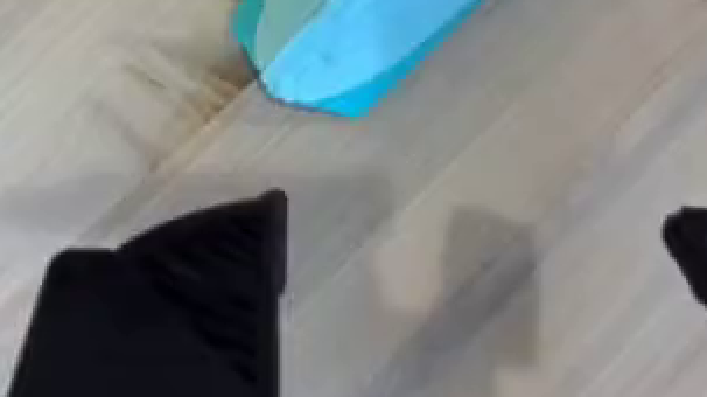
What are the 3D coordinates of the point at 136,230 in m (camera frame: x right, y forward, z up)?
(-0.099, 0.382, -0.014)

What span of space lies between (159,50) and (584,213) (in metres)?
0.219

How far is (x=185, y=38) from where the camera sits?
1.289ft

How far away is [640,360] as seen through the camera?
423 mm

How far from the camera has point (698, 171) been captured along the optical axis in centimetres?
43.6

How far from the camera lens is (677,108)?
0.436m

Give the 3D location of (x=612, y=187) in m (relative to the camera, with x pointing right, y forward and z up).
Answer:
(0.126, 0.427, 0.006)

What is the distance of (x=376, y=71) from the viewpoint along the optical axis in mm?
375

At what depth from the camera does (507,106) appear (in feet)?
1.377

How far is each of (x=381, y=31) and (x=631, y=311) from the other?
0.611 ft

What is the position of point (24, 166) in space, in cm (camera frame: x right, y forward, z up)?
(-14.9, 37.6, 1.4)

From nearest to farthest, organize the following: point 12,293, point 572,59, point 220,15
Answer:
point 12,293 < point 220,15 < point 572,59

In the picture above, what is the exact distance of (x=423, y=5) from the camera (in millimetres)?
355

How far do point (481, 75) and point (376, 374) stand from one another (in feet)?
0.497

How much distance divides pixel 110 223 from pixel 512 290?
0.191 metres

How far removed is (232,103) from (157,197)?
0.056 metres

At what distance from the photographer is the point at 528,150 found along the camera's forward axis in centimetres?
42.0

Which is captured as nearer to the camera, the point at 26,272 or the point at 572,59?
the point at 26,272

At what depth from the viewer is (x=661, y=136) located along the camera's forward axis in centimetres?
43.4

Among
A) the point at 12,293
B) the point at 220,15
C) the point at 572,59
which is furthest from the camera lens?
the point at 572,59

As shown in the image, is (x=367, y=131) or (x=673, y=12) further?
(x=673, y=12)

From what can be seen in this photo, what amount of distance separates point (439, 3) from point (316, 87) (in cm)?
6.3

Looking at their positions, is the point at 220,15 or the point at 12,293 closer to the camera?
the point at 12,293
